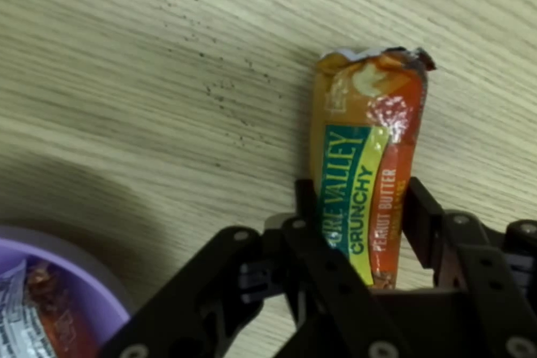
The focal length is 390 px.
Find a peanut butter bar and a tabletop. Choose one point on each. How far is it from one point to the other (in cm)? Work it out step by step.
Peanut butter bar: pixel (368, 173), depth ≈ 14.2 cm
Tabletop: pixel (101, 80), depth ≈ 15.2 cm
Difference in the image plane ≈ 10.8 cm
Depth difference = 15.2 - 14.2 = 1.0 cm
Total distance = sqrt(difference in the image plane^2 + depth difference^2) = sqrt(10.8^2 + 1.0^2) = 10.8 cm
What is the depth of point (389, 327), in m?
0.074
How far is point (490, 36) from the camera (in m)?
0.167
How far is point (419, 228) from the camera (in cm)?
14.3
